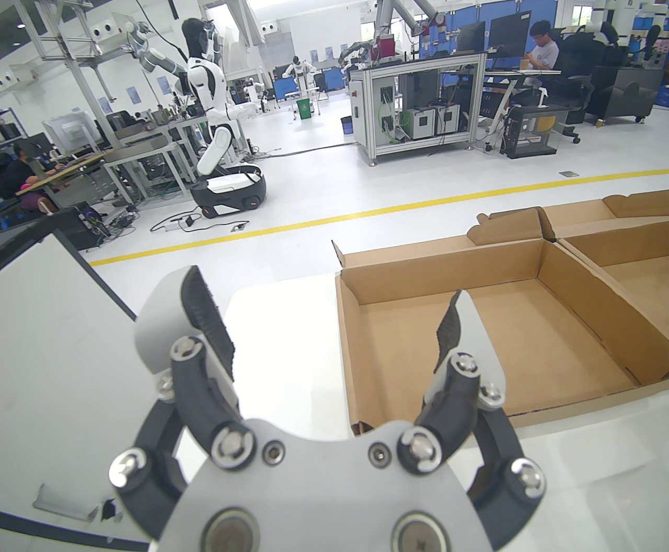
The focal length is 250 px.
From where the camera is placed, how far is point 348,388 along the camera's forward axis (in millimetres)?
240

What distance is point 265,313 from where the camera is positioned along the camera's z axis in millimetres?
439

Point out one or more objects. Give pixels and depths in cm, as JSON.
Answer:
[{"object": "white table", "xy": [282, 334], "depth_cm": 40.3}]

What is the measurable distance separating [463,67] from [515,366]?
345.5 centimetres

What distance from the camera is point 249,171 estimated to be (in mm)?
2533

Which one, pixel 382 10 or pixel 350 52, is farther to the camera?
pixel 350 52

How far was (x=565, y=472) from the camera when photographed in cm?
20.4

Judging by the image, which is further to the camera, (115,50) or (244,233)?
(115,50)

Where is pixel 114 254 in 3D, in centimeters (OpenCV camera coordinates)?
(-208.7, -24.2, 236.8)

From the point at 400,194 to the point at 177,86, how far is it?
2116 millimetres

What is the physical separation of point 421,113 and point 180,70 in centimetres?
246.7

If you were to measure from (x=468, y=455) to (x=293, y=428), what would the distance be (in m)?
0.19

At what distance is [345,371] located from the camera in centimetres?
25.4

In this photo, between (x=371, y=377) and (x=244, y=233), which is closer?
(x=371, y=377)

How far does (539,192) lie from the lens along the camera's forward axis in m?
1.85

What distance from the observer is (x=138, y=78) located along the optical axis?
348.0 cm

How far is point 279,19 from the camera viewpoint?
470.3 cm

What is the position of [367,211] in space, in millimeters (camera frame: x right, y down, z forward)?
(340, -561, 2080)
